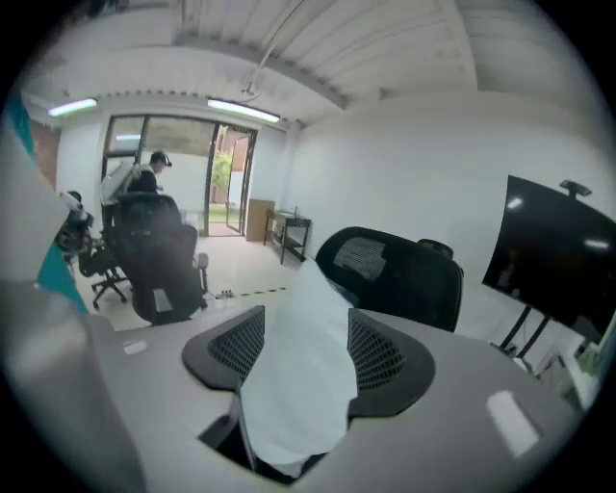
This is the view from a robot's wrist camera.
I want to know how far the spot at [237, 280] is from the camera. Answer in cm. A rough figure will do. 190 cm
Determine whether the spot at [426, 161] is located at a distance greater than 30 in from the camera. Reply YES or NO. YES
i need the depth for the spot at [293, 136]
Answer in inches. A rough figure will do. 109 in
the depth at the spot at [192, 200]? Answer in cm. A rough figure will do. 263 cm
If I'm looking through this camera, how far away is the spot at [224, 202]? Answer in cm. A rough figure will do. 315 cm
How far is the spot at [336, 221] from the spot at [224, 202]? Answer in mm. 2727 mm
